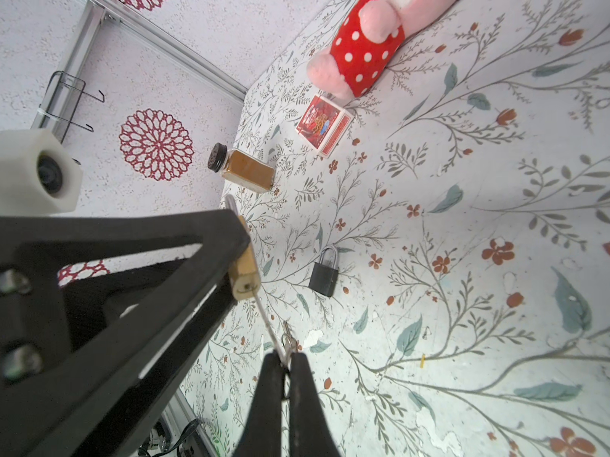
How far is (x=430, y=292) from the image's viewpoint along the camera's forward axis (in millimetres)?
204

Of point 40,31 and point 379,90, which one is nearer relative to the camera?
point 379,90

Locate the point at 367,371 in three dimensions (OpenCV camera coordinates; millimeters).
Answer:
(52, 115, 226)

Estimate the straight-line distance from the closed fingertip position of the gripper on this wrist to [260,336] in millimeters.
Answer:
279

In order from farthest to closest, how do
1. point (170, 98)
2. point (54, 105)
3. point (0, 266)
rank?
point (170, 98) > point (54, 105) > point (0, 266)

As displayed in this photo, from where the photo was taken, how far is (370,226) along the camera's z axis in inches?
10.34

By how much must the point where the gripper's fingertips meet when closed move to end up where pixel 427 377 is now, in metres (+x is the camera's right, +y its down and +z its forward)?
(0.094, 0.051, 0.096)

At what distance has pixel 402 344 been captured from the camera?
210mm

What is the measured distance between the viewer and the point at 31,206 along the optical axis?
0.358 feet

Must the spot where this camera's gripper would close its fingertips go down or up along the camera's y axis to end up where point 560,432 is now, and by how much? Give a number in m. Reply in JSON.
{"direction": "down", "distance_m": 0.048}

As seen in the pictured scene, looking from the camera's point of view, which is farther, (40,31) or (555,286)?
(40,31)

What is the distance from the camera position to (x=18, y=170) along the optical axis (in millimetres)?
101

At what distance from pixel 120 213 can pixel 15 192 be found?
547 mm

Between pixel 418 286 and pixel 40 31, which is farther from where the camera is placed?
pixel 40 31

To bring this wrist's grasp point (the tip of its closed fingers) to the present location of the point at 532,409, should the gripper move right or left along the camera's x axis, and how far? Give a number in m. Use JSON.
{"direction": "right", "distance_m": 0.131}

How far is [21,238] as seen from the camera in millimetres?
68

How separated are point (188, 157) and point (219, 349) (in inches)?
18.61

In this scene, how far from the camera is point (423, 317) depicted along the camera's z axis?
0.667 feet

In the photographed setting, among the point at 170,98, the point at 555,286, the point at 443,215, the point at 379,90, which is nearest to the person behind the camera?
the point at 555,286

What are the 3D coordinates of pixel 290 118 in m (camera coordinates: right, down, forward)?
(-0.027, -0.186, 0.457)

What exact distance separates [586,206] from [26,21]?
866 millimetres

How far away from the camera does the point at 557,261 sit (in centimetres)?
15.7

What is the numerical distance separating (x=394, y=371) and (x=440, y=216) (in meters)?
0.121

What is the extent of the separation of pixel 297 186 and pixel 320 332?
0.646ft

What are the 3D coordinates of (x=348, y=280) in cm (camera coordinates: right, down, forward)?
(4.3, 4.9, 26.6)

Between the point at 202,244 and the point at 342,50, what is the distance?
0.269 m

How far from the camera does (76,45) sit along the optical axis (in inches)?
19.66
